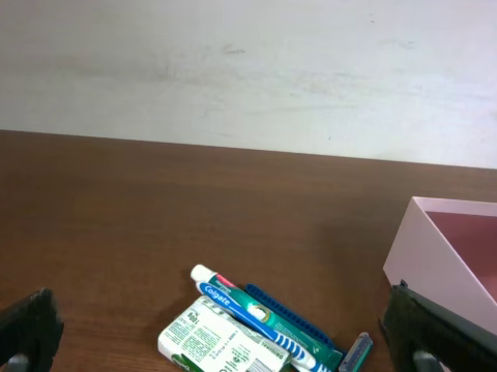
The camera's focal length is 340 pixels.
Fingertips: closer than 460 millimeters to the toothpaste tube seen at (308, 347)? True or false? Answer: true
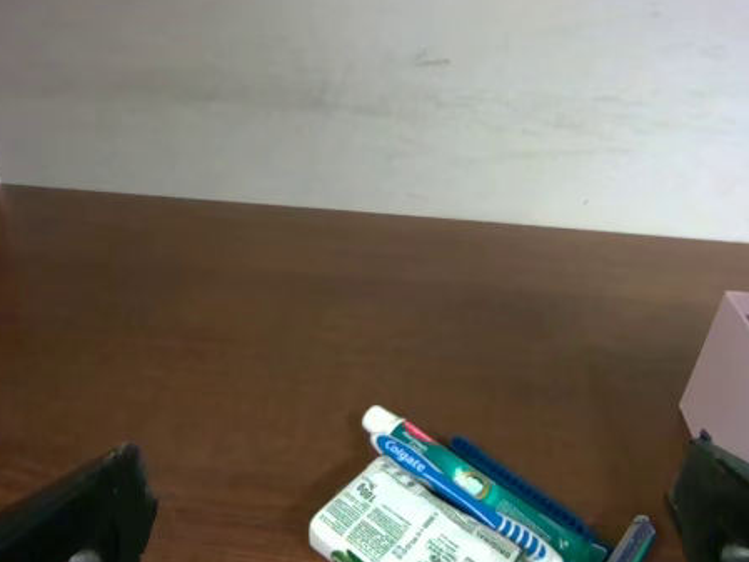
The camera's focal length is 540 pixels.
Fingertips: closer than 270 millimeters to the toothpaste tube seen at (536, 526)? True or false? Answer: true
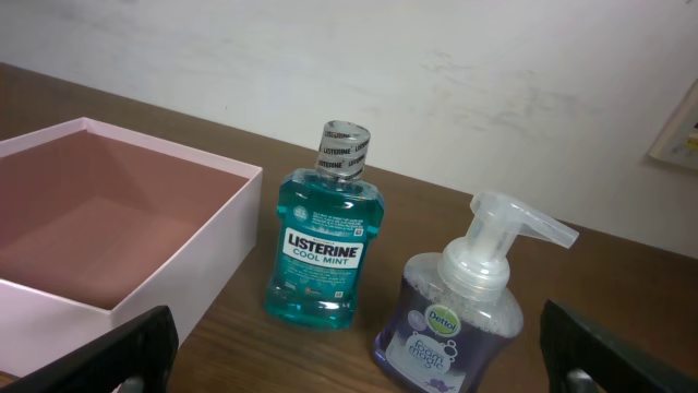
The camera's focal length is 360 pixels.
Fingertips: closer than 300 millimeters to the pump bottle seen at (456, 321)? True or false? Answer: true
